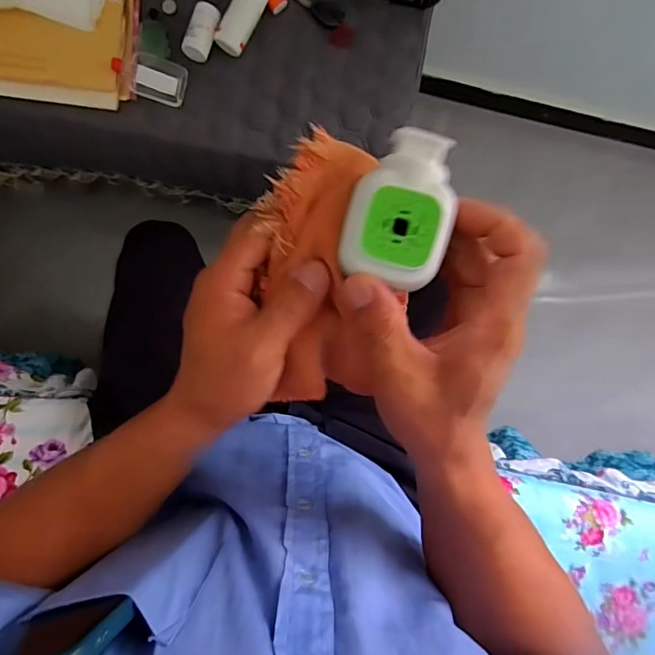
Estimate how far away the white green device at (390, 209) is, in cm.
23.4
